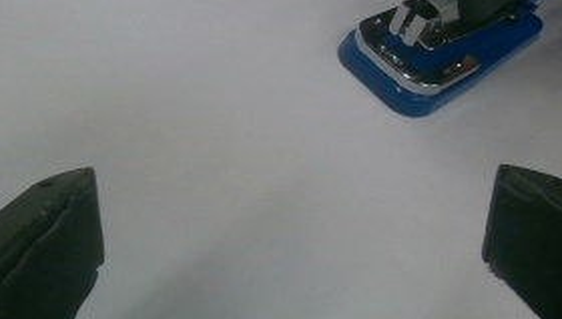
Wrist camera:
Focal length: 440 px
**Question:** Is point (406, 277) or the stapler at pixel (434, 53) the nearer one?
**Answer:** point (406, 277)

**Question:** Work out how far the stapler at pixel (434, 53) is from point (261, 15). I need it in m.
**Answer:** 0.091

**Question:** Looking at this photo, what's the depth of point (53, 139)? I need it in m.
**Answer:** 0.163

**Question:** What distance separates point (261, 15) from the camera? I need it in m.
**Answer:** 0.237

